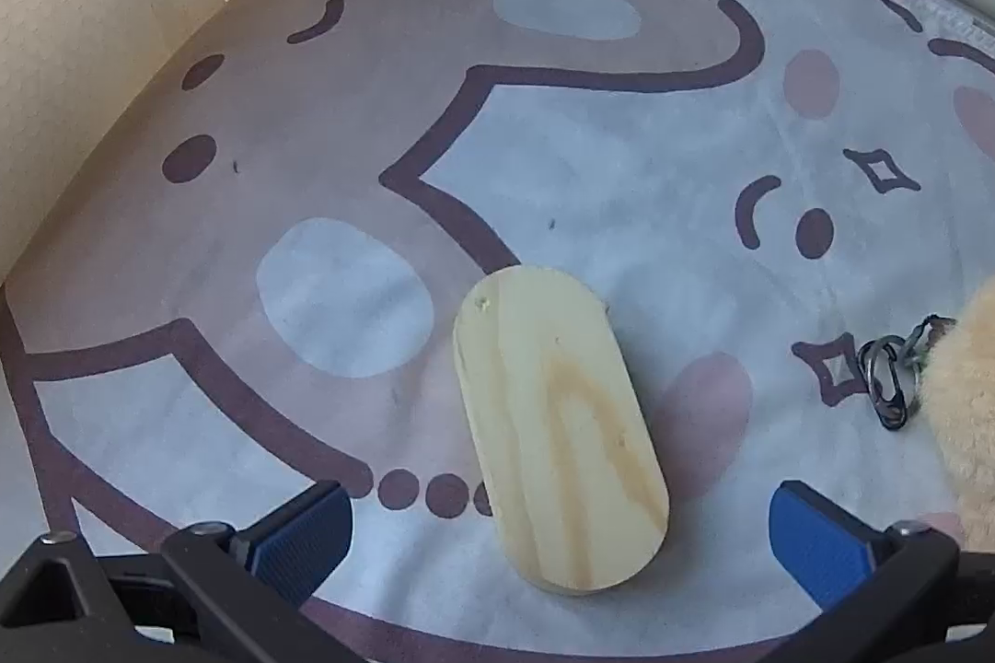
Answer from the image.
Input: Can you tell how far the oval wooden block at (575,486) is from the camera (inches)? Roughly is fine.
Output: 7in, roughly.
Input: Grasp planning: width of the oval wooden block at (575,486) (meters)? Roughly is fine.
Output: My estimate is 0.04m.
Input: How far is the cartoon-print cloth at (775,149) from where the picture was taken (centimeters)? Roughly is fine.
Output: The depth is 26cm.
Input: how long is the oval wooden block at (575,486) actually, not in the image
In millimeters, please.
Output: I'd put the oval wooden block at (575,486) at 92mm.
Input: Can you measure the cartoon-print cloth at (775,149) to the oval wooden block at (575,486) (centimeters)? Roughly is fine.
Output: I get 16cm.
